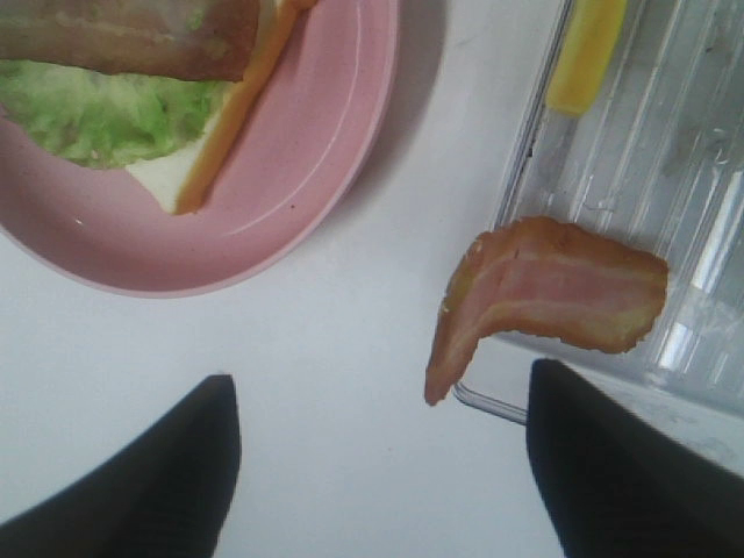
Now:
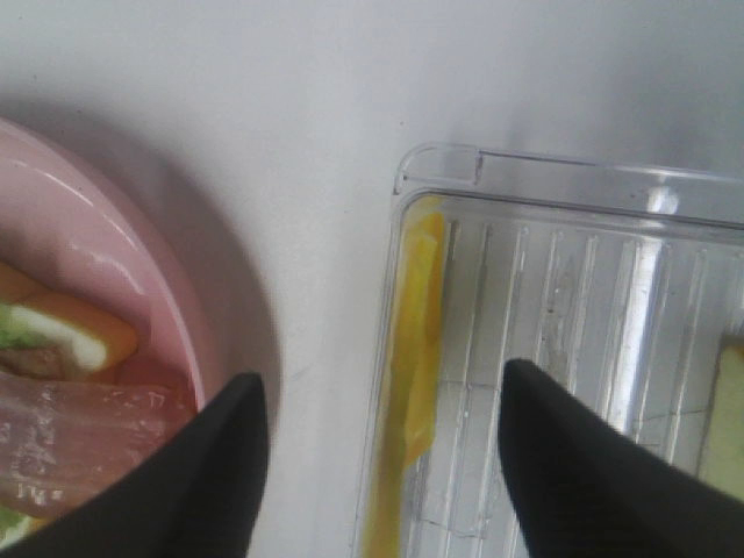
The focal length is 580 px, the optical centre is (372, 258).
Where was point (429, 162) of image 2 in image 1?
out of view
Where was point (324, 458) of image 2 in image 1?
[473, 128]
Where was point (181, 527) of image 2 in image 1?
on the gripper
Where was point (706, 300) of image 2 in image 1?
out of view
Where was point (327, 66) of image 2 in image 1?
out of view
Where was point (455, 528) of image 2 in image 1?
[585, 201]
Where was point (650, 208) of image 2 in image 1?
out of view
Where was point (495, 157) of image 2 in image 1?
out of view
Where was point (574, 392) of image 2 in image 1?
[732, 72]
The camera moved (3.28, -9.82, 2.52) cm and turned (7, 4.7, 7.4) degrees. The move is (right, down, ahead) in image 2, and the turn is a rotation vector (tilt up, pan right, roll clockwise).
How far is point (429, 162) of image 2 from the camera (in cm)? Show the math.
Same point in image 1: out of view, so can't triangulate
Depth by eye ≈ 19.4 cm
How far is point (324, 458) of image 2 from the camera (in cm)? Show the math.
Same point in image 1: (473, 128)
Lens distortion: small
With the camera's turn undone = (473, 128) rotated by (-7, -4.7, -7.4) degrees = (411, 193)
Disparity in y = 193 − 458 = -265 px
Pixels from centre = 193 − 258 = -65 px
Depth = (focal length × move down − pixels from centre × move ahead) / disparity = (580 × (-9.82) − (-65) × 2.52) / (-265) = (-5695.6 − (-163.8)) / (-265) = -5531.8 / (-265) = 20.9 cm
